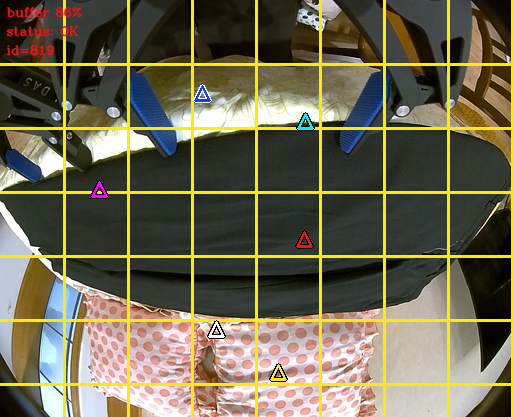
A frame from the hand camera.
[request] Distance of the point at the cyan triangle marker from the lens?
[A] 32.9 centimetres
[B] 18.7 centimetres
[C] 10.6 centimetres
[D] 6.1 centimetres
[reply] C
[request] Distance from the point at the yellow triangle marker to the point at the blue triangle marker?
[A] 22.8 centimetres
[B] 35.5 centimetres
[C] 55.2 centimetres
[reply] C
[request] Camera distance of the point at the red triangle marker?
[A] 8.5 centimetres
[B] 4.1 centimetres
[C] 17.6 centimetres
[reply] C
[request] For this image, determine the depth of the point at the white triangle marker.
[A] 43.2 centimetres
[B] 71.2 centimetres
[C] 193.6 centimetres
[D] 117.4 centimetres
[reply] A
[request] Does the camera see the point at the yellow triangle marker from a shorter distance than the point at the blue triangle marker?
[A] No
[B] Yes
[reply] A
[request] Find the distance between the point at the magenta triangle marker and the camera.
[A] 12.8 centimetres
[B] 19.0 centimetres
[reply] A
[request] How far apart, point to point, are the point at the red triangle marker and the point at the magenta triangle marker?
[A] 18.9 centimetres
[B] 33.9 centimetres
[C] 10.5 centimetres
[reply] A
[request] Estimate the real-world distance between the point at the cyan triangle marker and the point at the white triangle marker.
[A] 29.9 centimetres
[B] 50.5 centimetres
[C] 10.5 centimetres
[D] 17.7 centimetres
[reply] B
